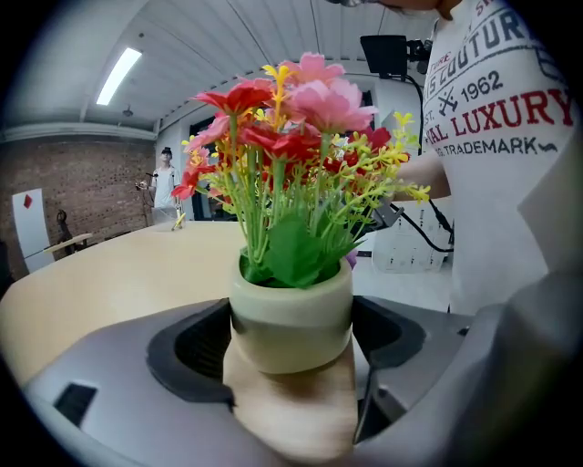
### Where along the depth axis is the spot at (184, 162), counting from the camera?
2.41 meters

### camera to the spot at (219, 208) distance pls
2.84 meters

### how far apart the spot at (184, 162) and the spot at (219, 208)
1.37 meters

